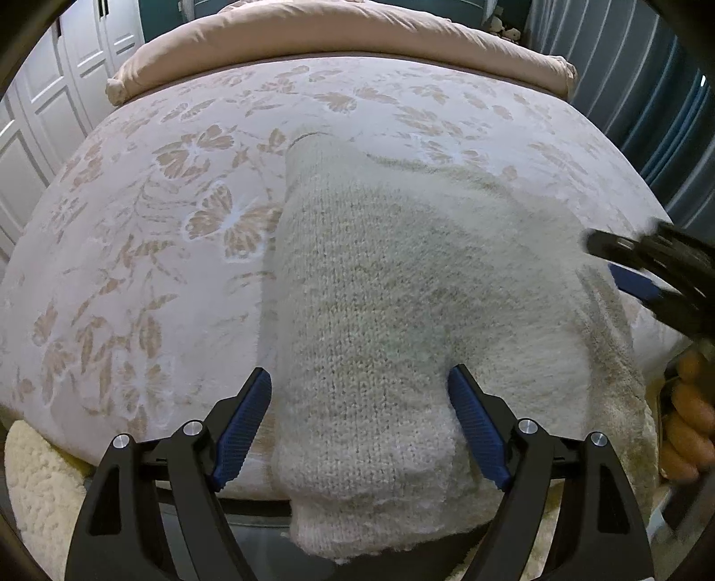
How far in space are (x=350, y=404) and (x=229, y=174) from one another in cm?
27.3

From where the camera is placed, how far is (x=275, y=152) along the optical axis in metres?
0.27

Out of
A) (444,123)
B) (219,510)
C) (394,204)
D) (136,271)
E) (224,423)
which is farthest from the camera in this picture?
(444,123)

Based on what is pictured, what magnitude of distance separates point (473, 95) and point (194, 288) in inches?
24.61

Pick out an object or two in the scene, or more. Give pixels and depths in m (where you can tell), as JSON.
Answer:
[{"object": "floral bedspread", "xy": [178, 215], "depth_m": 0.221}, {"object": "pink duvet roll", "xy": [340, 35]}]

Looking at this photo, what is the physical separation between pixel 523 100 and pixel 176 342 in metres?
0.88

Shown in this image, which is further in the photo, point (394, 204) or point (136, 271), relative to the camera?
point (136, 271)

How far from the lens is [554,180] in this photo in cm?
30.2

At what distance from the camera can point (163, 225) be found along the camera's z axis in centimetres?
21.4

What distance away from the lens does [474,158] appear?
0.29 m

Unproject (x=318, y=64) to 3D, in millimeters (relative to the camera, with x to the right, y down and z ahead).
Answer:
(-94, -558, 473)

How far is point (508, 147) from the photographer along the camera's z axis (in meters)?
0.33

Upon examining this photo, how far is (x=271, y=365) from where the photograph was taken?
0.544ft

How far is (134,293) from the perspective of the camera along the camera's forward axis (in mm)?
178

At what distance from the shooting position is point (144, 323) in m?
0.17

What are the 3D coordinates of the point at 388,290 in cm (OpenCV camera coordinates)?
(1.2, -0.4, 10.8)

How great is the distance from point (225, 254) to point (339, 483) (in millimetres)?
189

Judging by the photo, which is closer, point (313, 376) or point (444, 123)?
point (313, 376)
